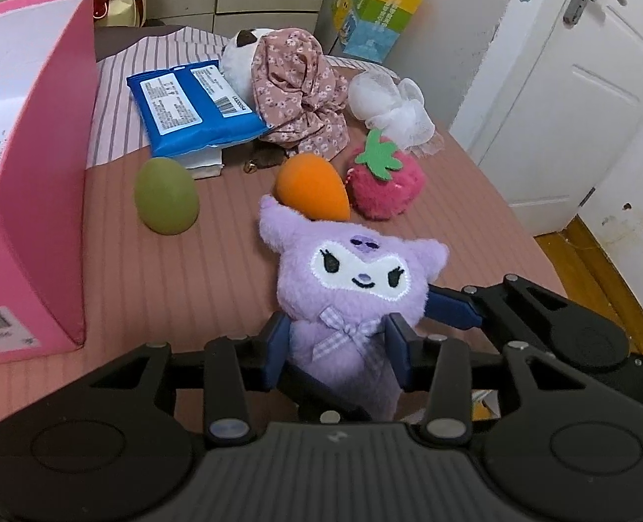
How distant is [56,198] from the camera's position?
0.146m

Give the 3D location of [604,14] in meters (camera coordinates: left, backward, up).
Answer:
(-0.642, -0.507, 0.548)

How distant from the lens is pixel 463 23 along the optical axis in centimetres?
57.3

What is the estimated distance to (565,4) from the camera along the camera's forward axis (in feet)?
1.567

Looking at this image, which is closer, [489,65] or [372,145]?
[372,145]

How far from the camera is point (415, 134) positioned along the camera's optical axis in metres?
0.319

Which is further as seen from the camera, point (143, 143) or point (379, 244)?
point (143, 143)

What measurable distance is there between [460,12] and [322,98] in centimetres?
54.6

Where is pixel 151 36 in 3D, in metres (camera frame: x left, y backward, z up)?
(0.216, -0.362, 0.273)

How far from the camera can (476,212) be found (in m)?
0.301

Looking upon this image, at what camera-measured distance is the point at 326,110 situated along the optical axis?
11.31 inches

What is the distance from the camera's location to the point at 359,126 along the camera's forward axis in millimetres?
337

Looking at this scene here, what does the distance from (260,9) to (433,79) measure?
0.597m

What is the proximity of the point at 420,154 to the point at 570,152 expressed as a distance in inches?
36.41

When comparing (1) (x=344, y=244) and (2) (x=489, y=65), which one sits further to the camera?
(2) (x=489, y=65)

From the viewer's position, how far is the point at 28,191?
10.7 centimetres

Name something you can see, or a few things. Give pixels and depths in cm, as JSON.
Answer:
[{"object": "blue pack", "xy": [193, 108], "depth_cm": 23.5}, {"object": "open pink box", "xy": [34, 227], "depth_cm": 11.3}, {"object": "strawberry plush", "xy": [386, 182], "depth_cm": 24.4}, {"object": "orange sponge", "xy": [314, 187], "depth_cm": 23.0}, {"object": "green egg sponge", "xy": [166, 197], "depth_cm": 19.6}, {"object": "purple plush doll", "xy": [356, 276], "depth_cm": 16.8}]

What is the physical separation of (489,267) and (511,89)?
1.955 feet
